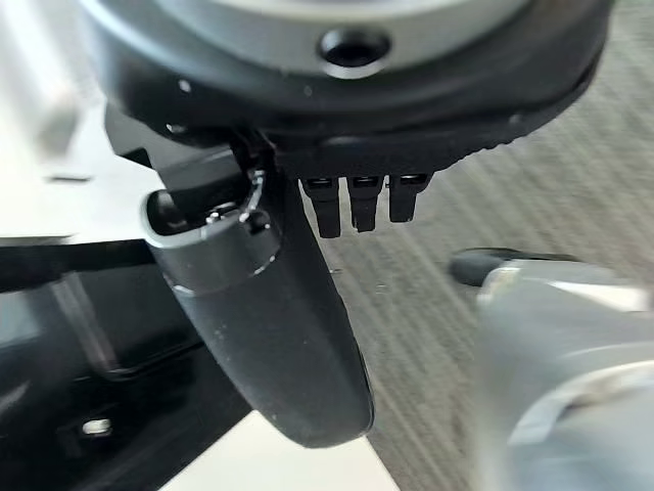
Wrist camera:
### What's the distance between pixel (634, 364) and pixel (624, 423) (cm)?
That's roughly 3.2 cm.

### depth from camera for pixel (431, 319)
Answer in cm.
I'd say 62.1 cm.

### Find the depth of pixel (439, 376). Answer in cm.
It's 62.8 cm away.

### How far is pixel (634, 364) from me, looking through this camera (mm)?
Roughly 152 mm.

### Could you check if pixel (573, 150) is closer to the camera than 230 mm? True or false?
False.

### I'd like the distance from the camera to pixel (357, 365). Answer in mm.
Roughly 108 mm.

